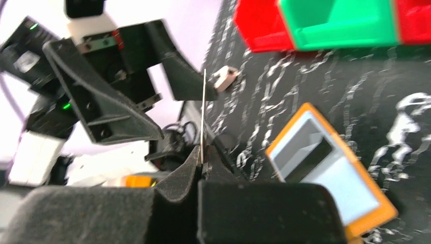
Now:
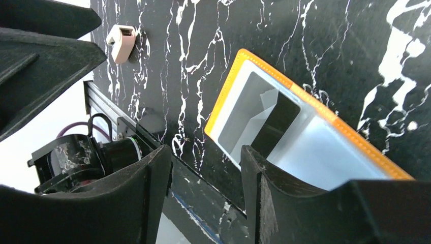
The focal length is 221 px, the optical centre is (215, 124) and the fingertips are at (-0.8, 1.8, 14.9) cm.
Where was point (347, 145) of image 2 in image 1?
[360, 180]
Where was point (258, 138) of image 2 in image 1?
[302, 163]
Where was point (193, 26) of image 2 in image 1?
[280, 80]
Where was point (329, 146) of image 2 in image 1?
[348, 177]
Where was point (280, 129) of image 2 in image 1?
[318, 159]
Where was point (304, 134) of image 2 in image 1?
[333, 167]
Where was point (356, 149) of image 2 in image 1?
[365, 184]
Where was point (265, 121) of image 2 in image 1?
[309, 152]
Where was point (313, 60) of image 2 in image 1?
[352, 120]
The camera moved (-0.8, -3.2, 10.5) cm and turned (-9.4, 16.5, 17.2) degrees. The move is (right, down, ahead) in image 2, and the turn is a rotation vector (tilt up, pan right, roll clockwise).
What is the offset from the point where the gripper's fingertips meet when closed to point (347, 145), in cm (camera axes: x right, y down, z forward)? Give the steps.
Same point in image 1: (360, 180)
Lens distortion: small
Without the rotation = (360, 180) rotated by (9.4, -16.5, -17.2) degrees = (284, 108)
Parallax in x = 284 - 347 = -63 px
Pixels from centre = 284 - 215 = 69 px
Depth = (focal length * move right - pixels from centre * move ahead) / parallax = (221 * (-0.8) - 69 * 10.5) / (-63) = (-176.8 - 724.5) / (-63) = -901.3 / (-63) = 14.3 cm
Right of the camera = (x - centre x) * depth / focal length = (347 - 215) * 14.3 / 221 = 8.5 cm
Down from the camera = (y - centre y) * depth / focal length = (145 - 124) * 14.3 / 221 = 1.4 cm
From the fingertips = (right, down, depth) - fingertips = (8.5, 1.4, 14.3) - (-0.8, 1.8, 14.9) = (9.3, -0.4, -0.6) cm
Between the fingers? no
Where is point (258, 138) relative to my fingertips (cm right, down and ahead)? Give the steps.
Same point in image 1: (302, 163)
Lens distortion: small
Without the rotation = (302, 163) rotated by (9.4, -16.5, -17.2) degrees = (236, 109)
Parallax in y = 109 - 138 = -29 px
Pixels from centre = 109 - 124 = -15 px
Depth = (focal length * move down - pixels from centre * move ahead) / parallax = (221 * (-3.2) - (-15) * 10.5) / (-29) = (-707.2 - (-157.5)) / (-29) = -549.7 / (-29) = 19.0 cm
Right of the camera = (x - centre x) * depth / focal length = (258 - 215) * 19.0 / 221 = 3.7 cm
Down from the camera = (y - centre y) * depth / focal length = (138 - 124) * 19.0 / 221 = 1.2 cm
From the fingertips = (right, down, depth) - fingertips = (3.7, 1.2, 19.0) - (-0.8, 1.8, 14.9) = (4.5, -0.6, 4.1) cm
Between the fingers? no
